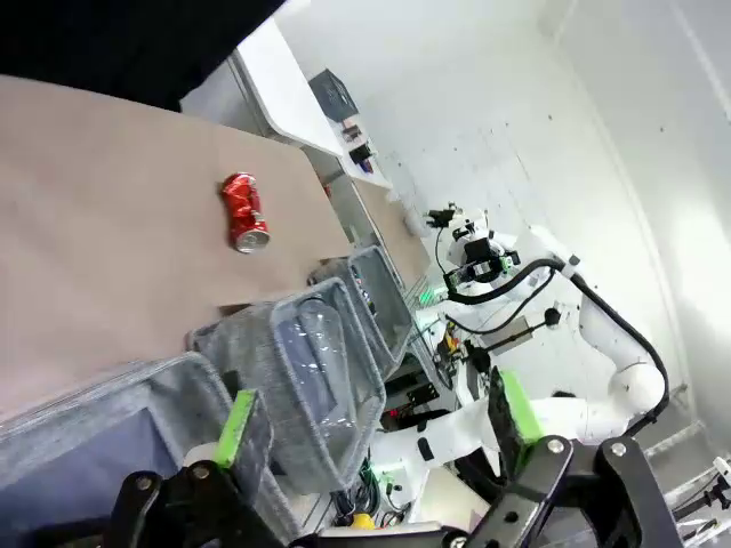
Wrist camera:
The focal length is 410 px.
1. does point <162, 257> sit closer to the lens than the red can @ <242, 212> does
Yes.
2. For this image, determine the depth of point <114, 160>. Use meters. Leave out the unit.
0.424
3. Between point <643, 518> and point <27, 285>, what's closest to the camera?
point <643, 518>
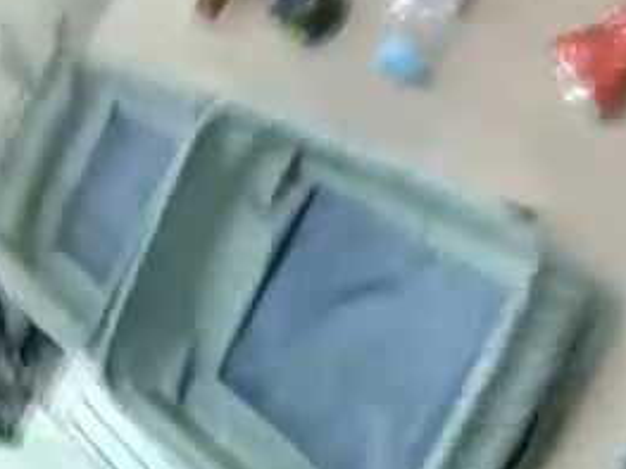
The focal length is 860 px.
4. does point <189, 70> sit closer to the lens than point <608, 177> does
No.
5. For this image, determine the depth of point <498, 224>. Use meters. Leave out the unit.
0.410
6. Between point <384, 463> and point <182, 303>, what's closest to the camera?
point <384, 463>
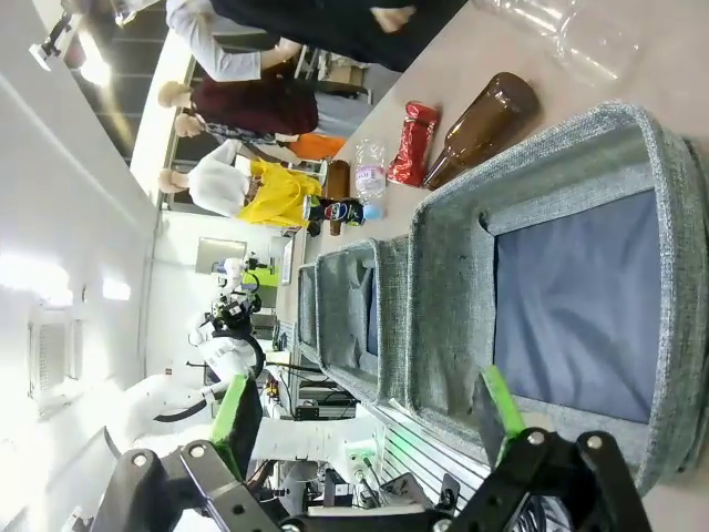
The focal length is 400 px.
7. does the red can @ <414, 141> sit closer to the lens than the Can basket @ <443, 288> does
No.
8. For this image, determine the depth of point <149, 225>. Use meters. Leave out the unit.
5.022
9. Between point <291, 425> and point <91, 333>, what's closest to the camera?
point <291, 425>
